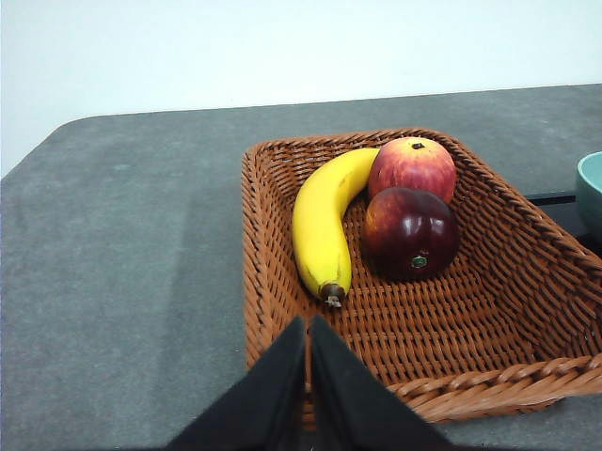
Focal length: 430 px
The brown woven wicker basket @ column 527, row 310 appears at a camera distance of 0.27 m.
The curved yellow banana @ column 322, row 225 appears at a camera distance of 0.30 m.
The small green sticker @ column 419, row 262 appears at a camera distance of 0.29 m.
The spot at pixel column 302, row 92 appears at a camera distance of 0.74 m.
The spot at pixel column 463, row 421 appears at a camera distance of 0.23 m.
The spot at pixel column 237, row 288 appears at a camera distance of 0.33 m.
